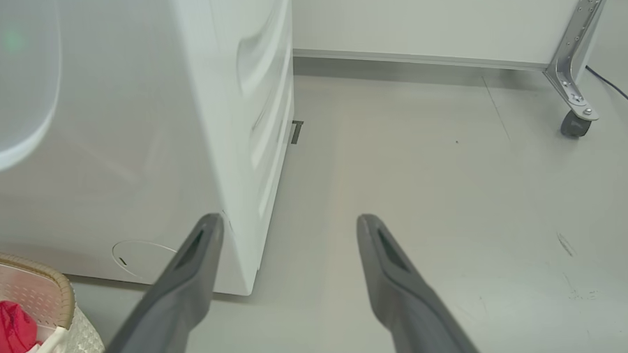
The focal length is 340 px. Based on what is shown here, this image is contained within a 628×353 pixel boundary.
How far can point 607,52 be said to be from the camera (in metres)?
1.04

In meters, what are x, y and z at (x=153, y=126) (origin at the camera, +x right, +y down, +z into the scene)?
(-0.115, -0.036, 0.236)

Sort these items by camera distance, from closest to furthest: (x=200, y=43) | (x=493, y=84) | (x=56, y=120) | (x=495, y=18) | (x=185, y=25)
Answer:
1. (x=185, y=25)
2. (x=200, y=43)
3. (x=56, y=120)
4. (x=495, y=18)
5. (x=493, y=84)

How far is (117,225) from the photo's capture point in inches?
12.89

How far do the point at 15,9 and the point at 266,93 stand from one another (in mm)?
259

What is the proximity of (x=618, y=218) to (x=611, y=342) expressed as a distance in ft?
0.78

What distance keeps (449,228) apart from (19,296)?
58.3cm

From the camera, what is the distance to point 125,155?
25.8 cm

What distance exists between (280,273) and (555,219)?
0.45 metres

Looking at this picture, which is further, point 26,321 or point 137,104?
point 26,321

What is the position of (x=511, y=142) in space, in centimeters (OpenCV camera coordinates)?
(38.3, -6.6, 72.0)

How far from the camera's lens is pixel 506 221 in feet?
1.88

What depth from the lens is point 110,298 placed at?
16.77 inches

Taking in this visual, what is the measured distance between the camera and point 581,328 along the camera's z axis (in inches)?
17.66

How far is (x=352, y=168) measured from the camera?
0.64 meters

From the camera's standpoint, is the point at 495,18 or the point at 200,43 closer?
the point at 200,43

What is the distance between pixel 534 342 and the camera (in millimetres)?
432

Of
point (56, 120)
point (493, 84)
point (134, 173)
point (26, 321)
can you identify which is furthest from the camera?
point (493, 84)

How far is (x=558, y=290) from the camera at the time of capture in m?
0.49

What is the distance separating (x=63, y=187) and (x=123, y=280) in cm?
17.8

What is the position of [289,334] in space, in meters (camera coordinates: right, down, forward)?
(-0.030, 0.195, 0.416)

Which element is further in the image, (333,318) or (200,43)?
(333,318)

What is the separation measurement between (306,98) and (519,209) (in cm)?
47.2
